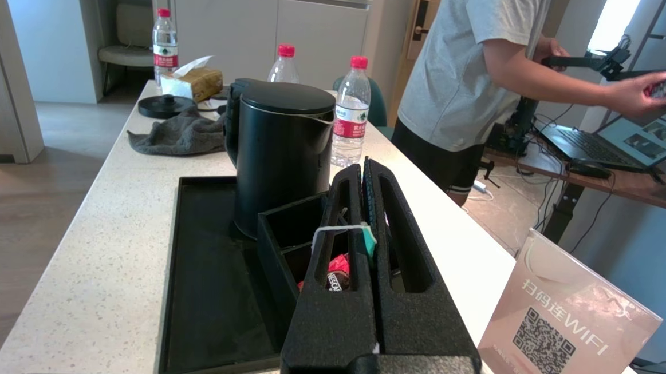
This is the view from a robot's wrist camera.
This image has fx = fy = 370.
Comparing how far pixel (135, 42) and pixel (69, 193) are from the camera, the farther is pixel (135, 42).
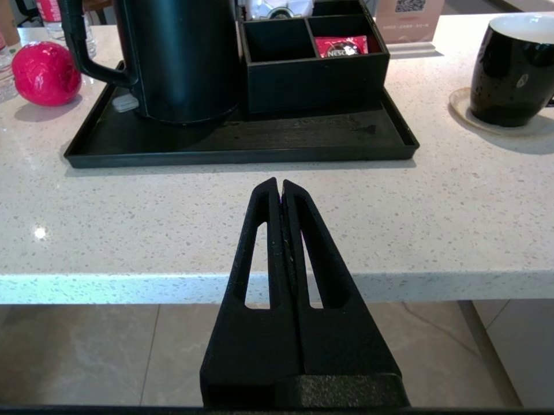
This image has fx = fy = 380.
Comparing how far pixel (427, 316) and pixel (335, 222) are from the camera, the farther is pixel (427, 316).
